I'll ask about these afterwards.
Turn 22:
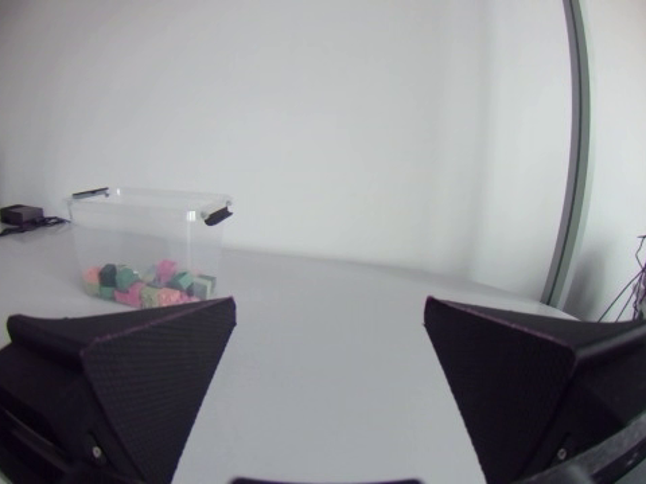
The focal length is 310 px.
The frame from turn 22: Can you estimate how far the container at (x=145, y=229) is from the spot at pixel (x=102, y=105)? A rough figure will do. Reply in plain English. It comes to 73 centimeters.
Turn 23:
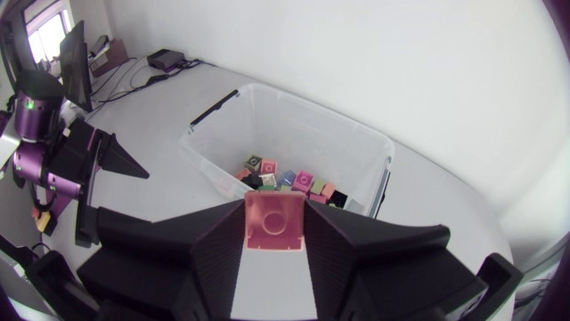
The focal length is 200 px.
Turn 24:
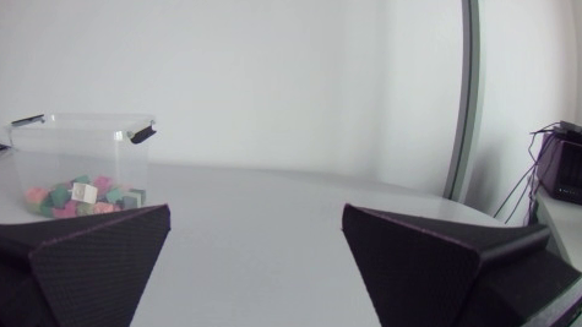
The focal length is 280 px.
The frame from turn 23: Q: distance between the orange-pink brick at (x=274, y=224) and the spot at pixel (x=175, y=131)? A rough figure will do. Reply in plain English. Approximately 54 centimeters.
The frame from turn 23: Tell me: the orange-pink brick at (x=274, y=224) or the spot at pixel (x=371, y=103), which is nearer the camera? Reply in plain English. The orange-pink brick at (x=274, y=224), by the look of it.
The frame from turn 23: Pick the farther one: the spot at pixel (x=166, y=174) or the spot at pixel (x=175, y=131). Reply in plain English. The spot at pixel (x=175, y=131) sits farther back.
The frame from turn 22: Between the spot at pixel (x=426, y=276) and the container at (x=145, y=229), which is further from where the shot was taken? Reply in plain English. The spot at pixel (x=426, y=276).
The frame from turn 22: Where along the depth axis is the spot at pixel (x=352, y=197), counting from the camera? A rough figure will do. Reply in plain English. 78 centimeters.
